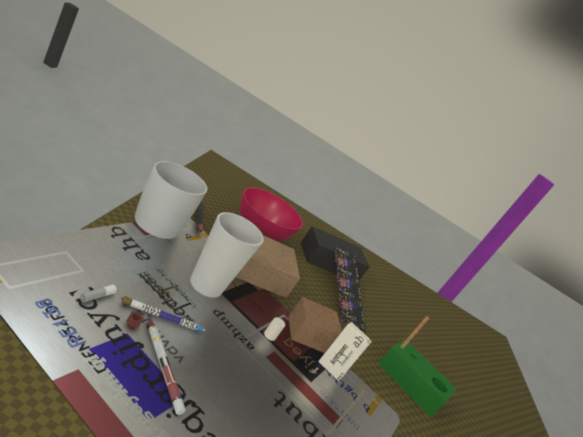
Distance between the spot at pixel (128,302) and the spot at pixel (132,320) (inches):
1.2 inches
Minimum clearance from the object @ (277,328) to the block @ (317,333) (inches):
1.1 inches
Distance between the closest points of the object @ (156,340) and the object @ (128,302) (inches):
0.2 inches
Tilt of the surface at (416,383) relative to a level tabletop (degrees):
90 deg
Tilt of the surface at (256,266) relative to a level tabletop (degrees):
90 deg
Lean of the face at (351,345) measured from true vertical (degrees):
0 deg
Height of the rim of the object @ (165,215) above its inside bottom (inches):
3.5 inches
